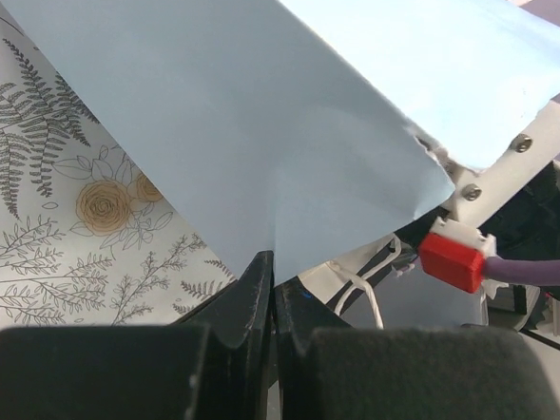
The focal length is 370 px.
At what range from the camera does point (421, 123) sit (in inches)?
3.92

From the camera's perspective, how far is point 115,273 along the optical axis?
0.281 meters

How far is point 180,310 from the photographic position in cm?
32.0

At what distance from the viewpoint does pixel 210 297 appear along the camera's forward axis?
0.344 metres

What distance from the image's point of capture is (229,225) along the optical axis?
148 millimetres

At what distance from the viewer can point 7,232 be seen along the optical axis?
9.15 inches

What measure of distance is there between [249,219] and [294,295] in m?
0.050

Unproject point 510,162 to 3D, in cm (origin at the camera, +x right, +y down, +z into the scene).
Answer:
(7.4, -1.5, 12.0)

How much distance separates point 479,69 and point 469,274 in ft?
0.202

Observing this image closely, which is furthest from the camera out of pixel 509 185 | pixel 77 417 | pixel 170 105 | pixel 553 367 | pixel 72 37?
pixel 553 367

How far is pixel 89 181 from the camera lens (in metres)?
0.266

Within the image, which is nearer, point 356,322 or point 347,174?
point 347,174

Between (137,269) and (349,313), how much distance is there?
1.004 ft

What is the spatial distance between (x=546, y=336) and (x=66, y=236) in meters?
1.861

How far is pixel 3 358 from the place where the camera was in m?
0.031

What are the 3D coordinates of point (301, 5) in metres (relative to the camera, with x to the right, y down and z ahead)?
(0.006, -0.059, 0.109)

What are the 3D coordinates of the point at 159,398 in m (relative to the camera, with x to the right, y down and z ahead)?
(-0.010, 0.015, 0.029)

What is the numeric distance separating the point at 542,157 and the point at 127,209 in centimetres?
26.2

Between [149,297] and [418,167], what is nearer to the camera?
[418,167]

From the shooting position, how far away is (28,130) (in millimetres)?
240

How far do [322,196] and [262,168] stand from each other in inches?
0.97

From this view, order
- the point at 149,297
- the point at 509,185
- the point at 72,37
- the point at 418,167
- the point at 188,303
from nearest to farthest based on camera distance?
the point at 418,167
the point at 509,185
the point at 72,37
the point at 149,297
the point at 188,303

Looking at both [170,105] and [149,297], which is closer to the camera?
[170,105]
